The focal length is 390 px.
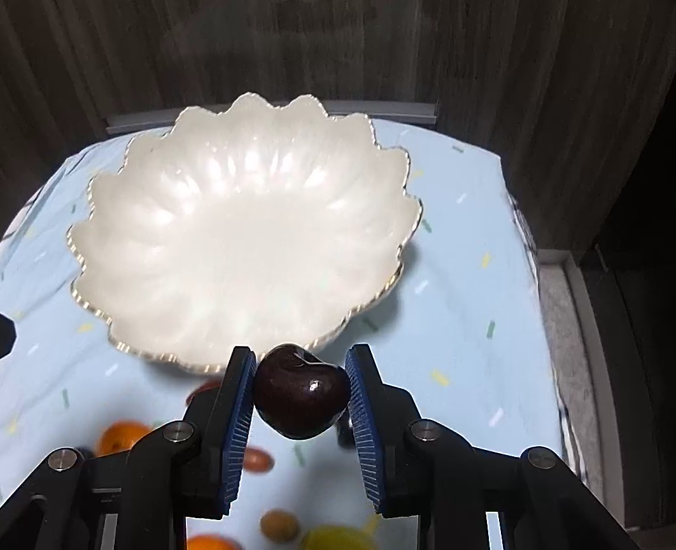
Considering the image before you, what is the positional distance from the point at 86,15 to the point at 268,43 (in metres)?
0.305

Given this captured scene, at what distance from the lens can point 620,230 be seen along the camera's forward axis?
2.073 feet

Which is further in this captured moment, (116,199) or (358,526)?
(116,199)

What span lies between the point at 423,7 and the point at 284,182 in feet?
1.068

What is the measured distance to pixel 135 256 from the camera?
12.60 inches

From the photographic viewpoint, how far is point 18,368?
26.1 cm

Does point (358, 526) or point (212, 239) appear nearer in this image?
point (358, 526)

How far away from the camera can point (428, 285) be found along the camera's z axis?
316 mm

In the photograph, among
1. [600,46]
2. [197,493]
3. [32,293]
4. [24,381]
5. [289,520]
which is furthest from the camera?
[600,46]

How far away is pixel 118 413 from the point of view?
0.252m

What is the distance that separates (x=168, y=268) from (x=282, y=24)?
381 millimetres

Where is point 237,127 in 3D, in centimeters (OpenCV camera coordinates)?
(-10.1, -15.1, 37.3)

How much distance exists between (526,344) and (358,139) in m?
0.229

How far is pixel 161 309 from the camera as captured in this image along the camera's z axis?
29.7 cm

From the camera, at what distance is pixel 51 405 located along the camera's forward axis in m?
0.247

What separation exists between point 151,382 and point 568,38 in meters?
0.675

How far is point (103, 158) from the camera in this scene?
0.427m

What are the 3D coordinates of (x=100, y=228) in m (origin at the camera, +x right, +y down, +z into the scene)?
(-0.207, -0.039, 0.297)

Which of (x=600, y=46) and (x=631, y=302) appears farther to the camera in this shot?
(x=631, y=302)

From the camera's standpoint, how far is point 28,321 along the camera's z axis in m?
0.289

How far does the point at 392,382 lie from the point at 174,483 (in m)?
0.225

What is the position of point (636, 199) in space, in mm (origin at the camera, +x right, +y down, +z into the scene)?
(561, -128, 567)

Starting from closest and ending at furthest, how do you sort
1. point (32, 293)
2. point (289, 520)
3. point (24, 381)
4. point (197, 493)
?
point (197, 493) → point (289, 520) → point (24, 381) → point (32, 293)
